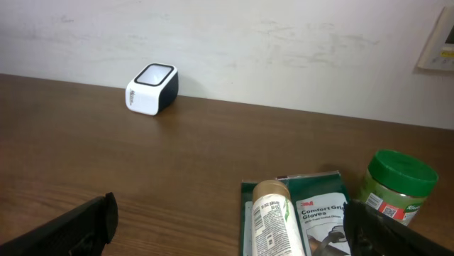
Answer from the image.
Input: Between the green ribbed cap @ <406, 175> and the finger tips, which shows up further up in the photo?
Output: In the photo, the green ribbed cap @ <406, 175> appears further up.
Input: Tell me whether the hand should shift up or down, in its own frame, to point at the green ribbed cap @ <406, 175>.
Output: Go down.
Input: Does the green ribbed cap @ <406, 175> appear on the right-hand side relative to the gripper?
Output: yes
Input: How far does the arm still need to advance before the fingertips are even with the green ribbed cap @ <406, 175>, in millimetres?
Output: Still 140 millimetres.
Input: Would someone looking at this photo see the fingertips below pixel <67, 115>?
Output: Yes.
